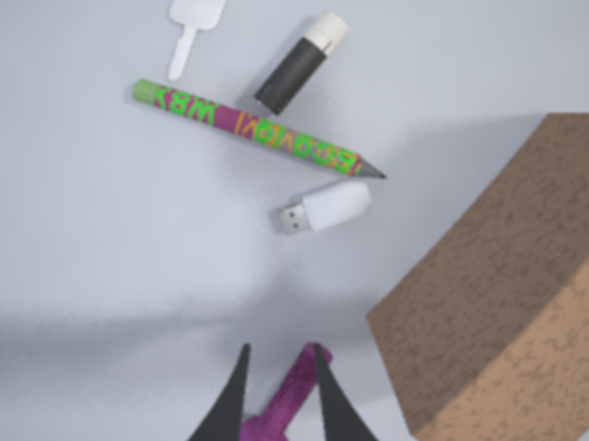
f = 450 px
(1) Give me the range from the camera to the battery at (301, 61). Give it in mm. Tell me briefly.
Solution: About 176 mm from the camera.
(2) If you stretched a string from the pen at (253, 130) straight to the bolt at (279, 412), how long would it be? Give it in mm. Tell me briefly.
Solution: The distance is about 136 mm.
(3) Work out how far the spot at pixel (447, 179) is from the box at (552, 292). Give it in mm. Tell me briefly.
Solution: About 93 mm, straight-line.
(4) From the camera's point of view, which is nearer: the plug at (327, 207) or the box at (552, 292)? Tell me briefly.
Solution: The closer one is the box.
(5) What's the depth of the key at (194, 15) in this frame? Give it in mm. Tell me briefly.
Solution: I'd say 181 mm.
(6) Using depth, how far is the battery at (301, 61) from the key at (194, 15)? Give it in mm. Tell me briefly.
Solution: 54 mm or so.
